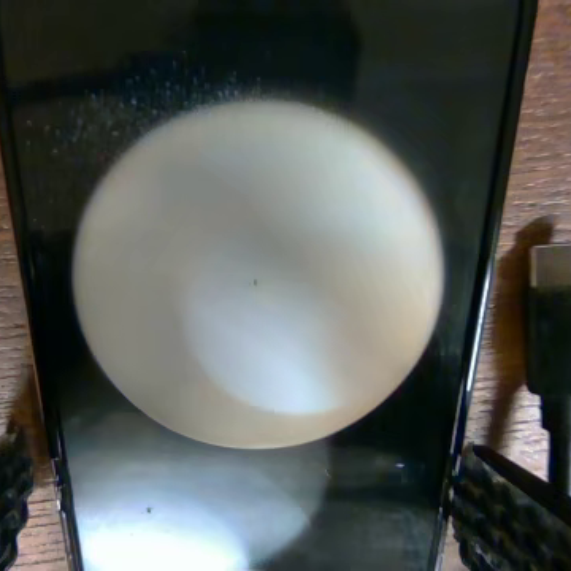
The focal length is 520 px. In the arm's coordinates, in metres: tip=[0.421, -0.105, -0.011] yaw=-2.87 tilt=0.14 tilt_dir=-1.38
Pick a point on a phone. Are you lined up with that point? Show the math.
Phone: pixel (176, 502)
Spot straight below the gripper: (244, 468)
Error right in the picture ≈ -0.012 m
Error up in the picture ≈ -0.004 m
Picture right, in the arm's axes = (cos(yaw), sin(yaw)) = (cos(-2.87), sin(-2.87)) = (-0.963, -0.268)
Picture up, in the arm's axes = (-sin(yaw), cos(yaw)) = (0.268, -0.963)
Move = error right * picture right + error up * picture up = -0.012 * (-0.963, -0.268) + (-0.004) * (0.268, -0.963) = (0.010, 0.007) m
Target = tip + move = (0.421, -0.105) + (0.010, 0.007) = (0.431, -0.098) m
Distance to move = sqrt(0.010^2 + 0.007^2) = 0.012 m
Lined up (within 0.02 m)? 0.012 < 0.02, so yes
